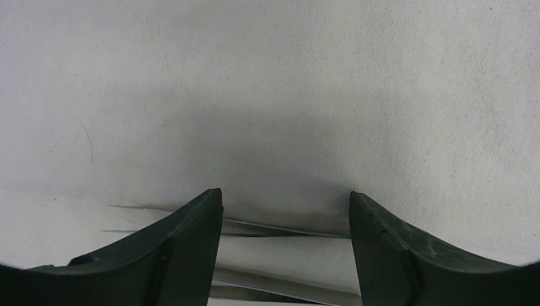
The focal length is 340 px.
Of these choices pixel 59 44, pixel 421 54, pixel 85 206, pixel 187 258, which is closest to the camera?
pixel 187 258

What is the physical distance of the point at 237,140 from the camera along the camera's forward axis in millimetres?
150

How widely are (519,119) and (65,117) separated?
0.195m

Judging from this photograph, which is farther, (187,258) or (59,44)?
(59,44)

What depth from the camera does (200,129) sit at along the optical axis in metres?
0.152

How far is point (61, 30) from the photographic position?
0.151 m

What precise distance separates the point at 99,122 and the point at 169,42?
5.1 cm

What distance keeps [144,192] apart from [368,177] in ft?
0.343

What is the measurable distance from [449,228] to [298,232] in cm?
6.7

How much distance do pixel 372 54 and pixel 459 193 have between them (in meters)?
0.069

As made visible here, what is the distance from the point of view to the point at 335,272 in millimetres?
160

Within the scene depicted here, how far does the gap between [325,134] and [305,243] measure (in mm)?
53

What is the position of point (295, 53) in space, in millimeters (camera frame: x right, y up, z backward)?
(10, 40, -136)

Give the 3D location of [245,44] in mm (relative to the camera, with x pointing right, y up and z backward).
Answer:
(-10, 43, -138)

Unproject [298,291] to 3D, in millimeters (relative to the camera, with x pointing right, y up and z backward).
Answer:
(14, -68, -166)

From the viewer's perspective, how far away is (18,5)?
0.496 ft

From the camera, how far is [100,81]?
154 mm

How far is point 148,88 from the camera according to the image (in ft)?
0.497

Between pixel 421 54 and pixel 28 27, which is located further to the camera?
pixel 28 27

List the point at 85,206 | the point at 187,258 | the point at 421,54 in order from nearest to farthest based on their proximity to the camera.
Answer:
the point at 187,258, the point at 421,54, the point at 85,206

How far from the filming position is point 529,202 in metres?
0.134

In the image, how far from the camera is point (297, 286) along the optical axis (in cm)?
16.6
